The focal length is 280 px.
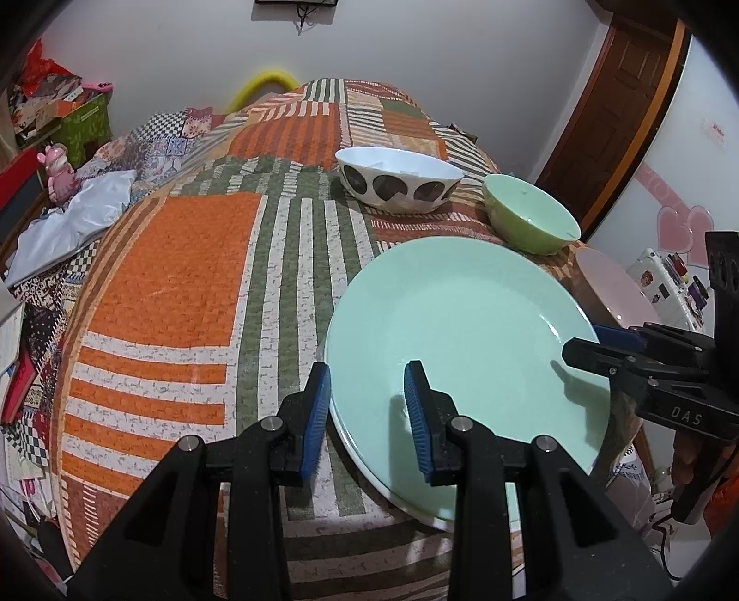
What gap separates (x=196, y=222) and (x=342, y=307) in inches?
7.23

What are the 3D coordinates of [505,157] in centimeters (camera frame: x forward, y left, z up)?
(186.3, -106.7, 111.9)

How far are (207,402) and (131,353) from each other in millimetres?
66

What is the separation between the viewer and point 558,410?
0.134 m

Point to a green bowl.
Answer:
(531,217)

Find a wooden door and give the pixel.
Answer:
[614,116]

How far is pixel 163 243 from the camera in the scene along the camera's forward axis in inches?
7.74

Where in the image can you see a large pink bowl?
(610,287)

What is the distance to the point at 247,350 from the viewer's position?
0.159 metres

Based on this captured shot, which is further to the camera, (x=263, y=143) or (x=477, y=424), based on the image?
(x=263, y=143)

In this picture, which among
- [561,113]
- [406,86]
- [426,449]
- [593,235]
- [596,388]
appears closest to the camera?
[426,449]

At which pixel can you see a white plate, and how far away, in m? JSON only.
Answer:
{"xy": [399, 499], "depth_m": 0.095}

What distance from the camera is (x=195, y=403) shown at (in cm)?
12.9

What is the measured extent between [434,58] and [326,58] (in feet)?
2.022

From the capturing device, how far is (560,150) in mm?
1683

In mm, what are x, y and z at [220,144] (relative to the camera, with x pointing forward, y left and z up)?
(358, 239, 245)

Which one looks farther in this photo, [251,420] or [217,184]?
[217,184]

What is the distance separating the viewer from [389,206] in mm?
270

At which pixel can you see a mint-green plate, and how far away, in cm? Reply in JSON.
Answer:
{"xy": [462, 333], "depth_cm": 16.3}

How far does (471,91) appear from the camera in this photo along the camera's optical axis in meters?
1.368

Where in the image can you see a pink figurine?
(58, 178)

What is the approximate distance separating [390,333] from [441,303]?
4.2 cm

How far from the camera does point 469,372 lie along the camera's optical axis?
0.148 m
